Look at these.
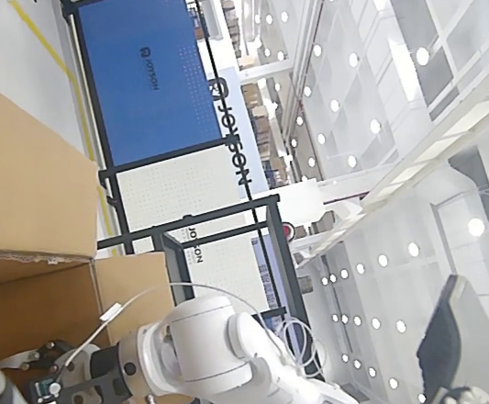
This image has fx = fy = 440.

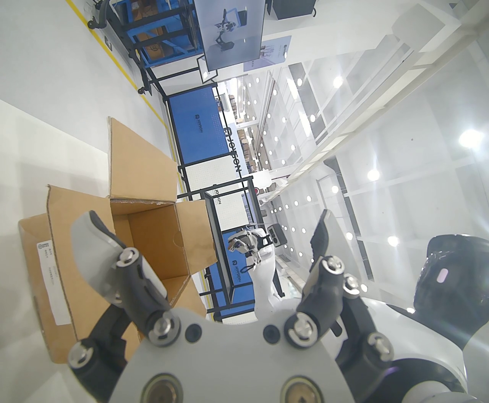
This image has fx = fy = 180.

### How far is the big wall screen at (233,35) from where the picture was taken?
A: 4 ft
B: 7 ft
B

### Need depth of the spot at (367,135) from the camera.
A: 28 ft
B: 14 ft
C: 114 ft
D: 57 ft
B

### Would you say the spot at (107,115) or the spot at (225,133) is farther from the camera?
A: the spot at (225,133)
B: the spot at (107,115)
A

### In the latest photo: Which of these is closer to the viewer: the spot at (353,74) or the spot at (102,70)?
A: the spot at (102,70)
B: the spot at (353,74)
A

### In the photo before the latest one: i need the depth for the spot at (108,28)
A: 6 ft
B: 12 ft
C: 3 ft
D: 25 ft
B

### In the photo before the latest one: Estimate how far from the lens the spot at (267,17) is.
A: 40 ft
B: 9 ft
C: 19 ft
C

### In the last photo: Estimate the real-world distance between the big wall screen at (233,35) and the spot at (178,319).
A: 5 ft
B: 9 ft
B

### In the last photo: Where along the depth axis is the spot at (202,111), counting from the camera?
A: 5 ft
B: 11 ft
B

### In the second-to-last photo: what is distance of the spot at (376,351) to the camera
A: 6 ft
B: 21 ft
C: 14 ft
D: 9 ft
B

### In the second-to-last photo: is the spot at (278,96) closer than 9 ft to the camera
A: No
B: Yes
A

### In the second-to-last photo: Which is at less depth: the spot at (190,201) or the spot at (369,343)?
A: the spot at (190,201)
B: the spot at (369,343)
A

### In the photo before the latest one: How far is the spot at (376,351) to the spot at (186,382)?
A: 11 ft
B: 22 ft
B

